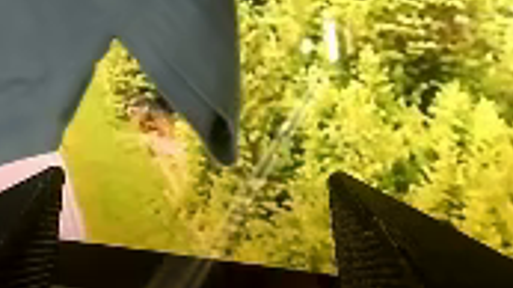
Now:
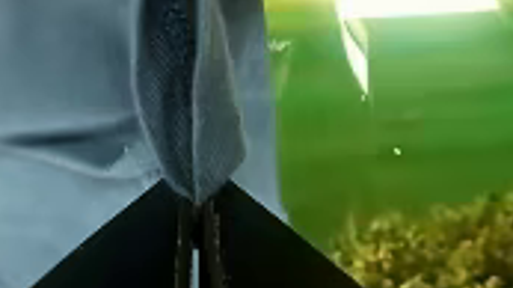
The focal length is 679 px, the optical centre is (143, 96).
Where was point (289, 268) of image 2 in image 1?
on the gripper
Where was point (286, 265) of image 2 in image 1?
on the gripper
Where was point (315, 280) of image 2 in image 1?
on the gripper
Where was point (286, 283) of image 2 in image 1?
on the gripper
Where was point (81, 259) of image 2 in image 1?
on the gripper
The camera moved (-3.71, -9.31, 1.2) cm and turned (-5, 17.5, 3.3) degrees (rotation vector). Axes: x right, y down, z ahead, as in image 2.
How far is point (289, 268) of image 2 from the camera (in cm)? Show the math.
Same point in image 1: it moves with the camera, so can't triangulate
Depth ~ 11.6 cm
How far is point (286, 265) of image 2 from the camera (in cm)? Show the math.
Same point in image 1: it moves with the camera, so can't triangulate
Depth ~ 11.7 cm
